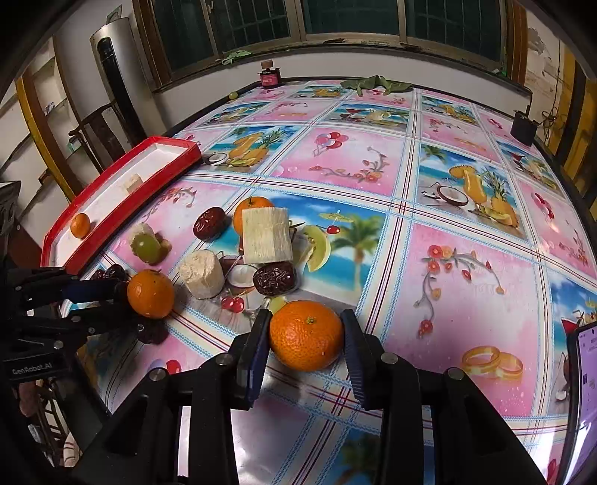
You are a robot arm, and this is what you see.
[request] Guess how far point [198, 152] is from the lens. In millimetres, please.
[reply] 264
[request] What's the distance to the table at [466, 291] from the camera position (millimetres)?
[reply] 127
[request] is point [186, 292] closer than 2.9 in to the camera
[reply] No.
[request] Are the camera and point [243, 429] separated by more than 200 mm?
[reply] No.
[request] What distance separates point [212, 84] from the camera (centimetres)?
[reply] 123.0
